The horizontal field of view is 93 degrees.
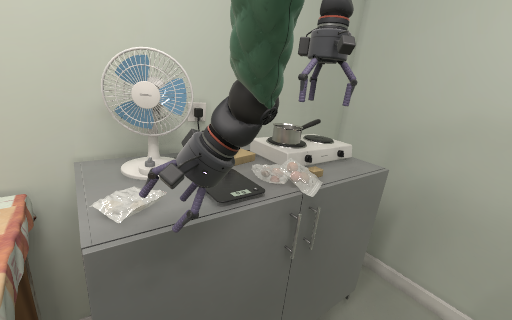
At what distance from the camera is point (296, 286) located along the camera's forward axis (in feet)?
3.17

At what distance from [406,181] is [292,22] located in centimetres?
149.2

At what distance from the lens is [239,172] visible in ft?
3.03

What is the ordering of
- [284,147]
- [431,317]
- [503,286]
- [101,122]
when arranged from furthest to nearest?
[431,317] > [503,286] > [284,147] > [101,122]

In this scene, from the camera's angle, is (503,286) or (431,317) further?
(431,317)

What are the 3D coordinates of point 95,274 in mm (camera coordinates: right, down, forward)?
(-316, 225, 477)

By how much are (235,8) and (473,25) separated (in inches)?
56.97

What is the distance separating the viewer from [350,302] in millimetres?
1396

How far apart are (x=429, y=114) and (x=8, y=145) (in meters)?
1.80

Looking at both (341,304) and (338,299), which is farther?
(341,304)

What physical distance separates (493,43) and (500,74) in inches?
5.64

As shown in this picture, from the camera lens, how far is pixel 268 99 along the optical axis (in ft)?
1.07

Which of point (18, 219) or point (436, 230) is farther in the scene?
point (436, 230)

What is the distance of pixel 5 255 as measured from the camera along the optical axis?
534mm

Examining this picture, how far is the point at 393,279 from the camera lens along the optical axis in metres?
1.55

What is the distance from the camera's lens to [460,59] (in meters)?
1.18

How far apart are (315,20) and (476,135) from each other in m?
0.99

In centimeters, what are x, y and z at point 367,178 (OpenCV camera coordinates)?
(48.2, 8.0, 104.6)

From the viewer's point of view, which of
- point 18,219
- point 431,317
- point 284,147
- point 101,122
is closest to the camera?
point 18,219

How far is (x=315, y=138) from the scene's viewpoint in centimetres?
125.0

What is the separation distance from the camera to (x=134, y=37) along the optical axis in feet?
2.82

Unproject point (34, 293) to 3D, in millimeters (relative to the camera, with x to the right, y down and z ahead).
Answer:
(-774, 467, 846)

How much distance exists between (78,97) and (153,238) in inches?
24.00
